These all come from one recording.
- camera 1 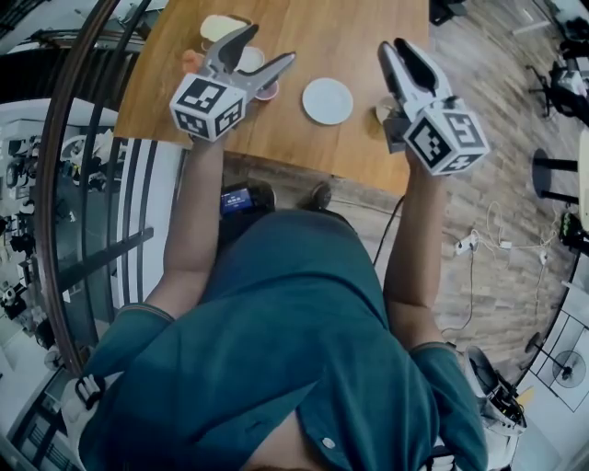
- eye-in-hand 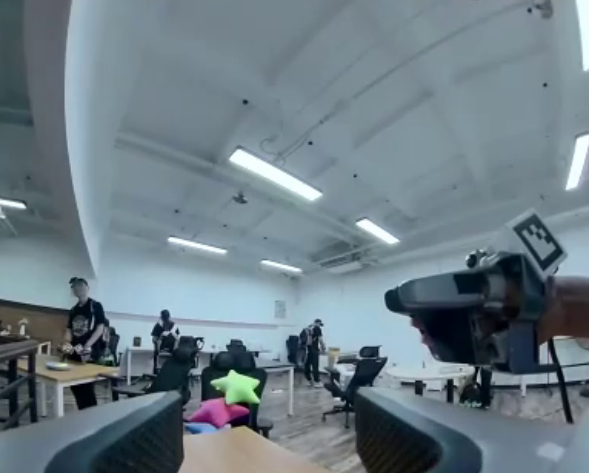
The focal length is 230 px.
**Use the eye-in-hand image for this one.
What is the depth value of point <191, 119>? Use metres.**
2.82

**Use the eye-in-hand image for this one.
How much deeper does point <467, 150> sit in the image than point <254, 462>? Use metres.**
2.90

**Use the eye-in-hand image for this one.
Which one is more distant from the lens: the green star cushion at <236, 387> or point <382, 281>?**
point <382, 281>

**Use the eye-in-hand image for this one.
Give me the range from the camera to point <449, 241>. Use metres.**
4.50

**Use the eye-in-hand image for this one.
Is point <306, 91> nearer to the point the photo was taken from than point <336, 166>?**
Yes

